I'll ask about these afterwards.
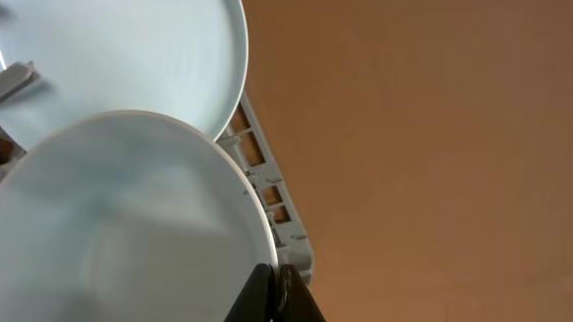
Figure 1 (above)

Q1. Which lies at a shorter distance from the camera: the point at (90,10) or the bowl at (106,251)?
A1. bowl at (106,251)

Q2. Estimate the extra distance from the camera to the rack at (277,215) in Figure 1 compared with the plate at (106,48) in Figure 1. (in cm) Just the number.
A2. 26.0

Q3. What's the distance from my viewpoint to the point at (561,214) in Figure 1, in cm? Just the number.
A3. 40.5

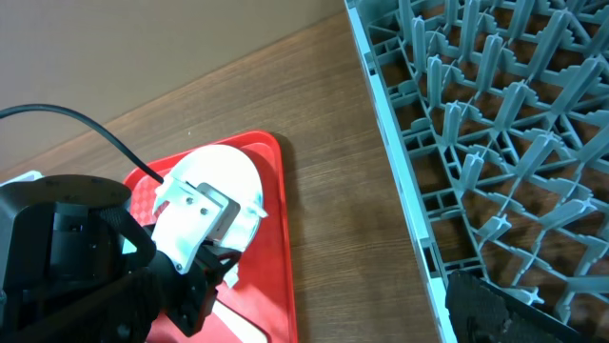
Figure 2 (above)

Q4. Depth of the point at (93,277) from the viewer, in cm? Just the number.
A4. 20.2

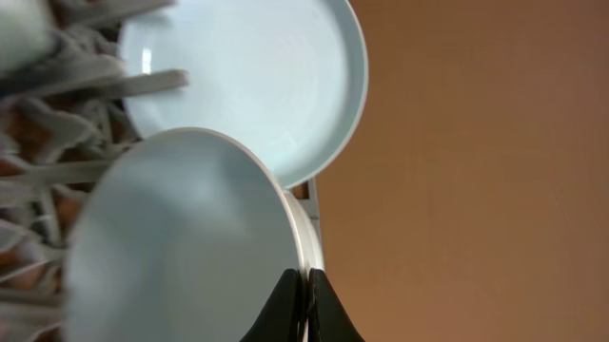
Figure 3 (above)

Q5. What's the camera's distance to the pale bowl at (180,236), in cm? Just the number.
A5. 15.2

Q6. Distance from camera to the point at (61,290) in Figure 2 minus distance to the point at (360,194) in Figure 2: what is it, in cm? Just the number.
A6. -17.8

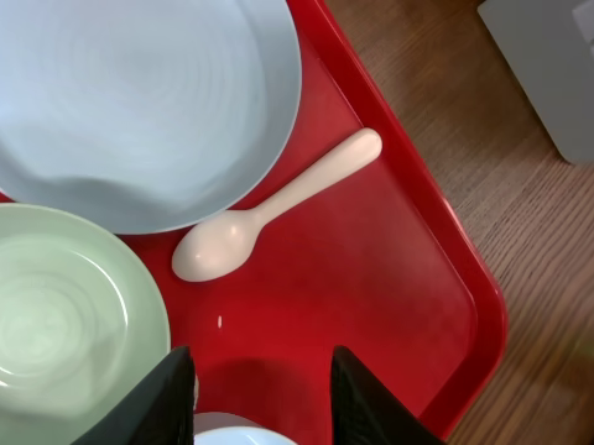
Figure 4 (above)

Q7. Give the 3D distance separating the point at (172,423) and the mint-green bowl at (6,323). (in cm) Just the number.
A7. 16.0

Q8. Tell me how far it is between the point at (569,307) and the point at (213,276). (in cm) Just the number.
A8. 32.1

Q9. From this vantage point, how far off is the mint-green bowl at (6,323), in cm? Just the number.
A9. 18.2

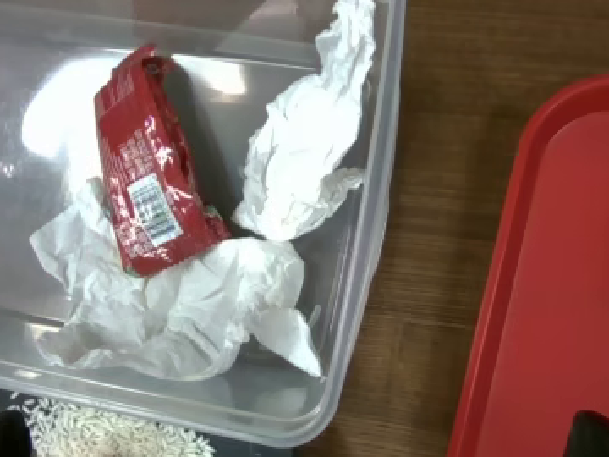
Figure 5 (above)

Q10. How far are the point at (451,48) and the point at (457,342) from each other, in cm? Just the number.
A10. 15.7

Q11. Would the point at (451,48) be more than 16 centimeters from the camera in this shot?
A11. yes

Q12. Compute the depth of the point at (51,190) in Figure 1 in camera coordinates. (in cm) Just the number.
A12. 12.9

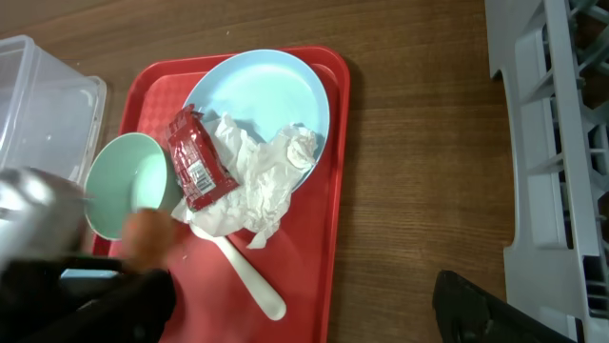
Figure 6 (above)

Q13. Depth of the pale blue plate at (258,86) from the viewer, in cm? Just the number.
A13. 35.9

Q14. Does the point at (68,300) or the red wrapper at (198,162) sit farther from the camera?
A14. red wrapper at (198,162)

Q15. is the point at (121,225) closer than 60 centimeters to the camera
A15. yes

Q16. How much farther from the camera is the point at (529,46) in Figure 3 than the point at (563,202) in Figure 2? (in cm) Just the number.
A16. 9.1

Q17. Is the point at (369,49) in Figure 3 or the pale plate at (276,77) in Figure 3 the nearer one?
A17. pale plate at (276,77) in Figure 3

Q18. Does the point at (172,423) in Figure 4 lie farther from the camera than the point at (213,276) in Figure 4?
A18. no

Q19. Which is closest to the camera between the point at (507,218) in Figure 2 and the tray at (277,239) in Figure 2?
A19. point at (507,218) in Figure 2

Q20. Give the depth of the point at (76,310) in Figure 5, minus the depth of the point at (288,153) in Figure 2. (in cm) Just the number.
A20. -16.5

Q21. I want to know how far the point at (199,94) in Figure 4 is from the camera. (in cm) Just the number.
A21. 22.8

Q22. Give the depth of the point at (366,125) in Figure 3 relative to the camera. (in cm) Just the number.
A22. 44.1

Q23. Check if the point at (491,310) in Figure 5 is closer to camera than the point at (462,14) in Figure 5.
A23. yes

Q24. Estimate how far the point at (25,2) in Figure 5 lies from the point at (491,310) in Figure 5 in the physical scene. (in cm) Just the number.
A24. 30.6

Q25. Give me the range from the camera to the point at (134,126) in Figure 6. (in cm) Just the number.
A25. 41.1

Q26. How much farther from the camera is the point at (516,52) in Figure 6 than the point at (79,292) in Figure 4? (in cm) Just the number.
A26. 3.3

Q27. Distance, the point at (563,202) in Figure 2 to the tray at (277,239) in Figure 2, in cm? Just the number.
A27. 29.7

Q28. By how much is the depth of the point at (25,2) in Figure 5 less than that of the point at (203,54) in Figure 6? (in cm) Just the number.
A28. 9.2

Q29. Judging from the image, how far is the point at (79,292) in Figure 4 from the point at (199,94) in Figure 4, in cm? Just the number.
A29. 12.7

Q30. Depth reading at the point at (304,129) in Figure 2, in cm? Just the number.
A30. 43.1

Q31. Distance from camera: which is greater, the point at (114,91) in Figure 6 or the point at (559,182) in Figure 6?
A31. point at (114,91) in Figure 6

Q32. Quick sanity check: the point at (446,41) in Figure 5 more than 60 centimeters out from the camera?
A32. no

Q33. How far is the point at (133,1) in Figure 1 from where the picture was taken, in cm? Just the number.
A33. 21.7

